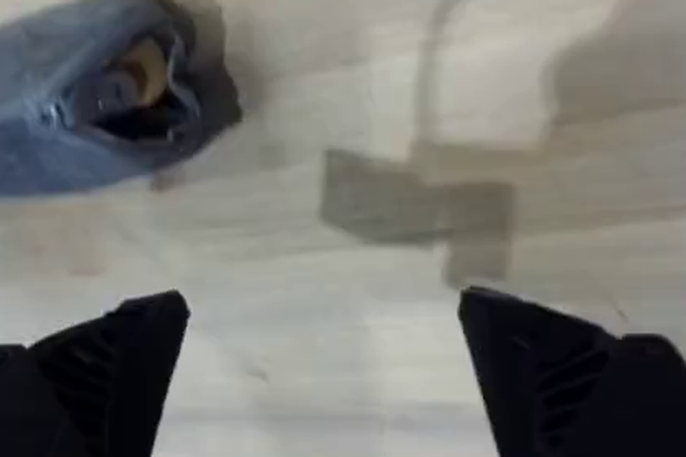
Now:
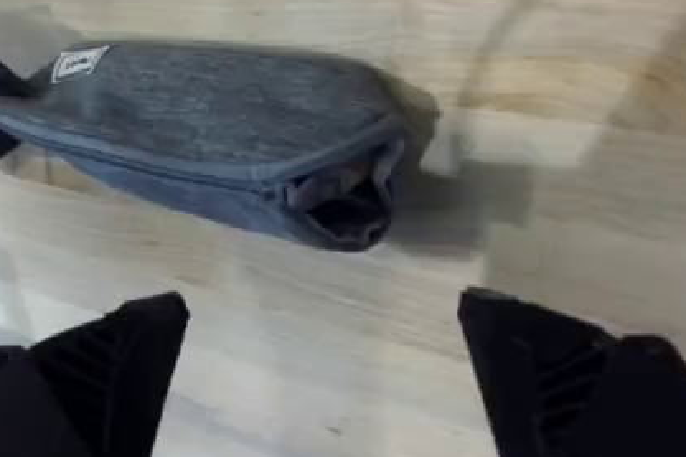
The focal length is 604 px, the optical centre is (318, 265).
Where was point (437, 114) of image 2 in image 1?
[219, 10]
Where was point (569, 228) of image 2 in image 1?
[372, 70]
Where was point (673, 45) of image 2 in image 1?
out of view
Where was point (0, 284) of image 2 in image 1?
out of view
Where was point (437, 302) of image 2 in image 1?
[292, 200]
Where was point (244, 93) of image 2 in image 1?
[13, 39]
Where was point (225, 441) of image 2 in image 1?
[170, 430]
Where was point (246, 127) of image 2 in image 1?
[15, 66]
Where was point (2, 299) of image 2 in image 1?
out of view
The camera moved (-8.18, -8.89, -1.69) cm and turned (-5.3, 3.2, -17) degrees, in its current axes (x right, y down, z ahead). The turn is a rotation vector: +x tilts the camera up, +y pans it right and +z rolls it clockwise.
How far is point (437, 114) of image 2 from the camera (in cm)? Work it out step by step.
In image 1: (219, 10)
Lens distortion: small
With the camera's turn undone = (219, 10) rotated by (5.3, -3.2, 17) degrees = (271, -84)
Shift in y = -84 - 114 = -198 px
Pixels from centre = -84 - 265 = -349 px
Depth = (focal length * move down - pixels from centre * move ahead) / shift = (604 * (-8.89) - (-349) * (-1.69)) / (-198) = (-5369.56 - 589.81) / (-198) = -5959.37 / (-198) = 30.1 cm
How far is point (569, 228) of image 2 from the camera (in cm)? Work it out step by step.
In image 1: (372, 70)
Lens distortion: small
With the camera's turn undone = (372, 70) rotated by (5.3, -3.2, 17) degrees = (404, 29)
Shift in y = 29 - 228 = -199 px
Pixels from centre = 29 - 265 = -236 px
Depth = (focal length * move down - pixels from centre * move ahead) / shift = (604 * (-8.89) - (-236) * (-1.69)) / (-199) = (-5369.56 - 398.84) / (-199) = -5768.4 / (-199) = 29.0 cm
